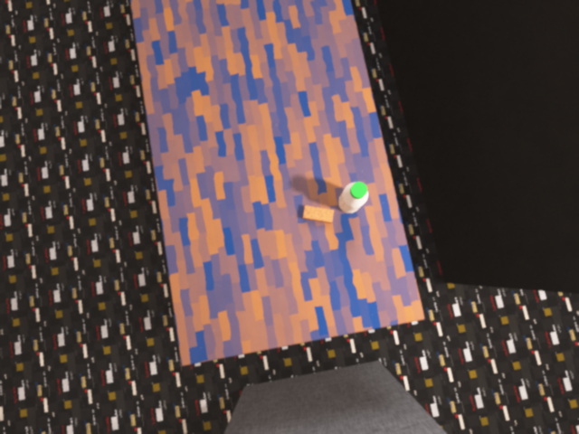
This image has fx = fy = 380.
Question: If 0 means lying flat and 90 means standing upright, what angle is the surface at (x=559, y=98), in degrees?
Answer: Roughly 90 degrees.

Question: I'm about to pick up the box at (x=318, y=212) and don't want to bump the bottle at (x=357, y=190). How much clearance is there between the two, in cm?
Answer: Roughly 1.6 cm.

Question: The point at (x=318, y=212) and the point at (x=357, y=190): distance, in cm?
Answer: Roughly 13.1 cm.

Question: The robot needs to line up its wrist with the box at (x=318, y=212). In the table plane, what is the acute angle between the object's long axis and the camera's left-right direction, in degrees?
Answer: Roughly 10 degrees.

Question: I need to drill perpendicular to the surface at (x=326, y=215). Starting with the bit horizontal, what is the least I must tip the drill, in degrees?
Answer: Roughly 89 degrees.

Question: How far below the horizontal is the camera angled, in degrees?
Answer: Roughly 82 degrees.

